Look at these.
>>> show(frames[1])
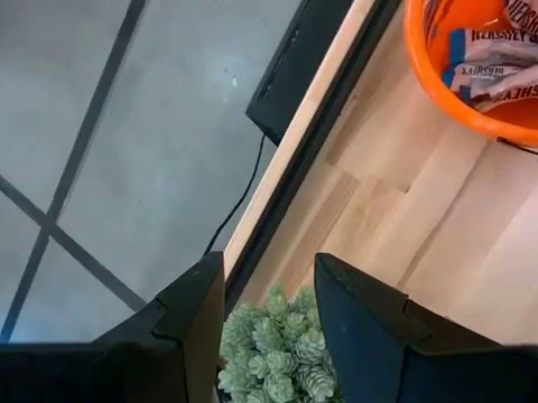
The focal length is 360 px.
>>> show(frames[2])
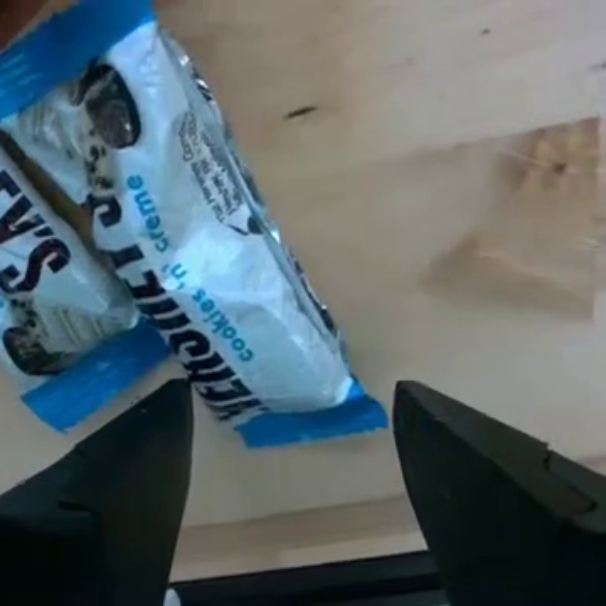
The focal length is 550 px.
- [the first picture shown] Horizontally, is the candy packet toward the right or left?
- Right.
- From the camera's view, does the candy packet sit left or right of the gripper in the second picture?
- Left.
